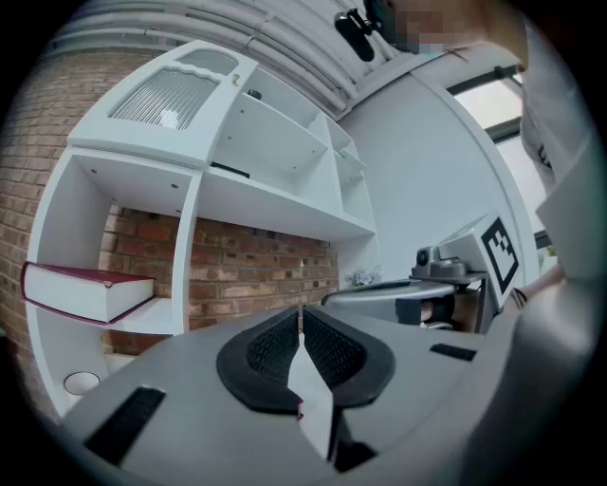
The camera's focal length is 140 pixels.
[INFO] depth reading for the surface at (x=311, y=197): 57.0 cm
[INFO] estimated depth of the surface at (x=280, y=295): 59.0 cm
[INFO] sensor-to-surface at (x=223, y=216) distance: 40.5 cm
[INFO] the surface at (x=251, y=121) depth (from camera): 39.0 cm
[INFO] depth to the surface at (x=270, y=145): 50.1 cm
